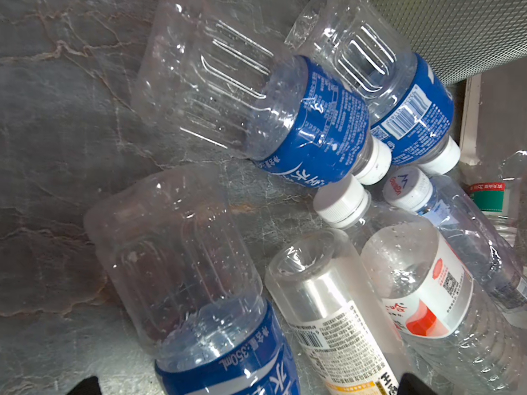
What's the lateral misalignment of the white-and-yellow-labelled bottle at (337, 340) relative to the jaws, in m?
Roughly 0.052 meters to the right for the white-and-yellow-labelled bottle at (337, 340).
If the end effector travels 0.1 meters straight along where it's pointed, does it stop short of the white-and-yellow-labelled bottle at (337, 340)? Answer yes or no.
no
